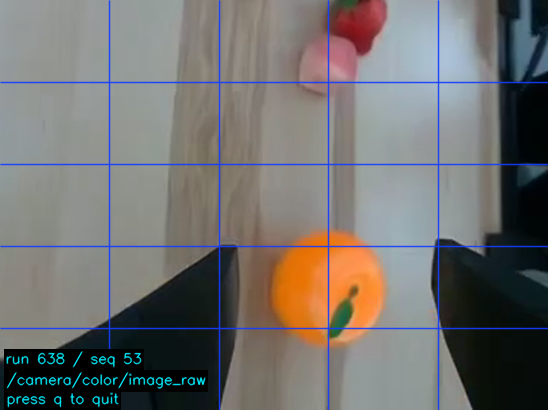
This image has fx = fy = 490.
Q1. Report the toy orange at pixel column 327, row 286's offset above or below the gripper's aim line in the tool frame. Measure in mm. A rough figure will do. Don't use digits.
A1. Down fifty-nine millimetres.

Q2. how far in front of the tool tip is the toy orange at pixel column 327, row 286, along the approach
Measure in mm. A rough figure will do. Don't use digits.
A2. Eighty-four millimetres.

